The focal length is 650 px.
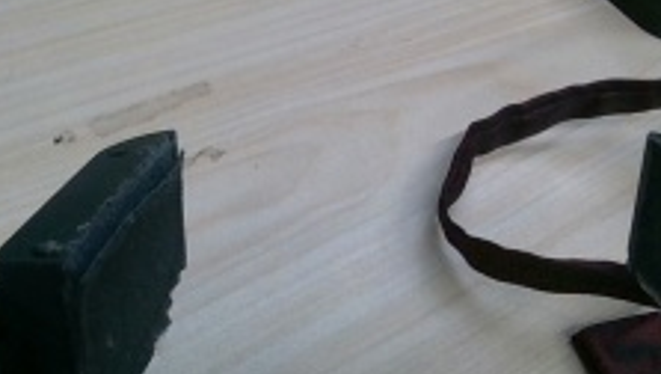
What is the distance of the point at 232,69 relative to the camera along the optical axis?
0.710ft

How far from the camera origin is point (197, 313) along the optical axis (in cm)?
16.9

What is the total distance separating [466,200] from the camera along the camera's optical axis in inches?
7.71

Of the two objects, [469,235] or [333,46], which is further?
[333,46]

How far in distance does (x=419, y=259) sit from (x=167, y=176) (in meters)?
0.11

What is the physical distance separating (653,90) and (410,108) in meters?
0.08

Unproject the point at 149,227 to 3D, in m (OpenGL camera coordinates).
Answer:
(-0.023, -0.005, -0.082)

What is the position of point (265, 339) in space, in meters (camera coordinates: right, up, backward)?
(-0.016, -0.038, -0.167)

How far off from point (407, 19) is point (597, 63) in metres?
0.07

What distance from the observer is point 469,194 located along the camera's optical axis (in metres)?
0.20

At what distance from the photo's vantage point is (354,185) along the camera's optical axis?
0.639 feet

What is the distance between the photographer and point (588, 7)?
252 millimetres

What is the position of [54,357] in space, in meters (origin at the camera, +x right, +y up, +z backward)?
(-0.028, -0.017, -0.069)

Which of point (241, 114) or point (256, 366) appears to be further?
point (241, 114)

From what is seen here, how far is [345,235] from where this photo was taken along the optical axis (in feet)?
0.61

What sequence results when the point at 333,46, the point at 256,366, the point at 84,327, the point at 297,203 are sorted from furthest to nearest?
the point at 333,46 > the point at 297,203 > the point at 256,366 > the point at 84,327

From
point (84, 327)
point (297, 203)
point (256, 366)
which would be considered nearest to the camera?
point (84, 327)

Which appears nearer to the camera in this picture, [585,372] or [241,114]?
[585,372]

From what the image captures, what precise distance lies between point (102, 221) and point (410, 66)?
0.17 metres

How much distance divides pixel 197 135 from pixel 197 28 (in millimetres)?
48

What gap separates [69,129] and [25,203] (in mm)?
27

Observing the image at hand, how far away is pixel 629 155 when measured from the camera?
21.1cm

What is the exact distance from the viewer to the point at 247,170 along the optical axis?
0.638 ft
